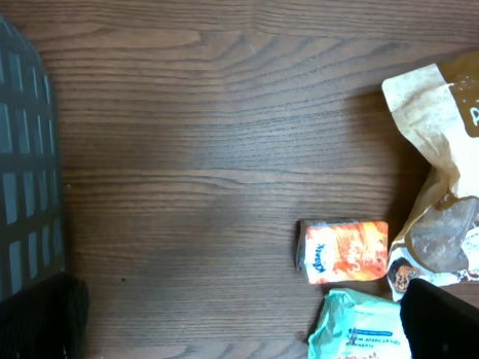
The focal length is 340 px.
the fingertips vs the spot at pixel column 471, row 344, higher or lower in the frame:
Higher.
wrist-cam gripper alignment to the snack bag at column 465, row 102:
Right: 16.7 cm, up: 1.2 cm.
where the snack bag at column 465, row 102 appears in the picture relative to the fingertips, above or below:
Above.
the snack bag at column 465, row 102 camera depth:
24.7 cm.
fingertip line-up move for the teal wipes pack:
Right: 10.4 cm, down: 18.4 cm.
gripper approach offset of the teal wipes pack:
13.2 cm.
